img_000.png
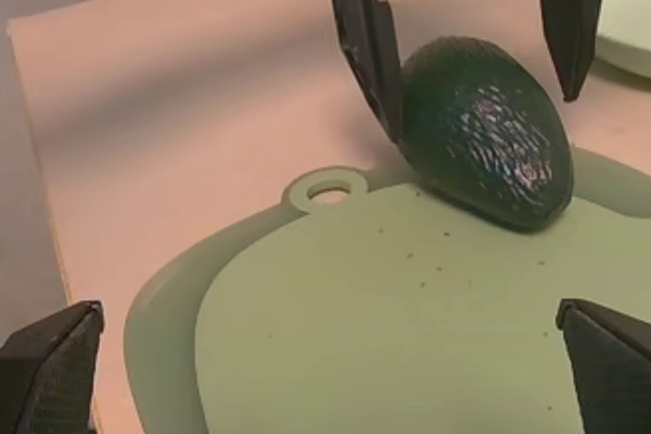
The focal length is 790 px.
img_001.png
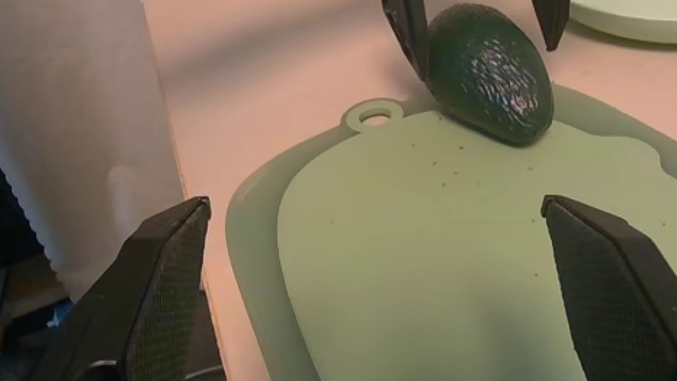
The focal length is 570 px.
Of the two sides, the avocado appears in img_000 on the right.
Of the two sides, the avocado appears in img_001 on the right.
